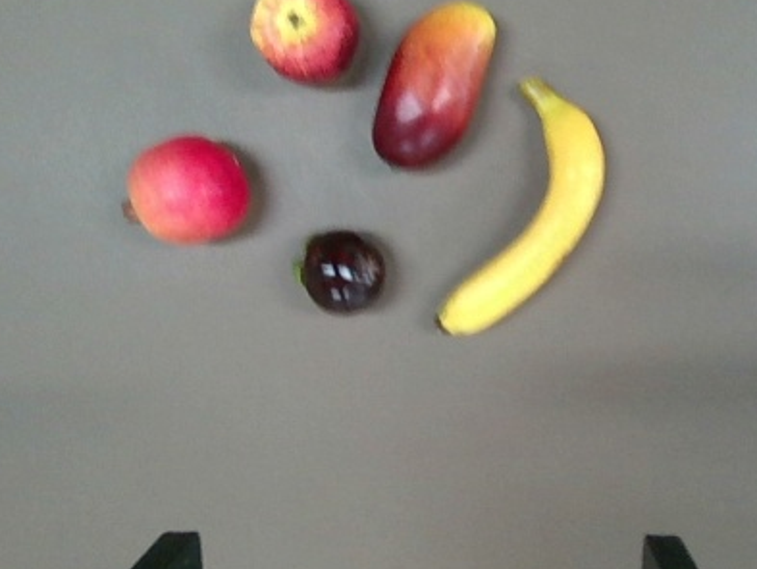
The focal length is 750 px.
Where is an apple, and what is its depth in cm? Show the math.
Location: (305, 24)
Edges: (252, 11), (356, 41)
Size in pixels = sqrt((356 - 252)**2 + (41 - 11)**2) = 108 px
Physical size ~ 6.8 cm
Distance = focal length * physical size / size in pixels = 750 * 6.8 / 108 = 47.2 cm
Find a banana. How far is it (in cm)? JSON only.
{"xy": [524, 265], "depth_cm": 52.3}
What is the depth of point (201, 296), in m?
0.569
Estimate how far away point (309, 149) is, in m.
0.554
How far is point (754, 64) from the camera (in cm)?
53.9
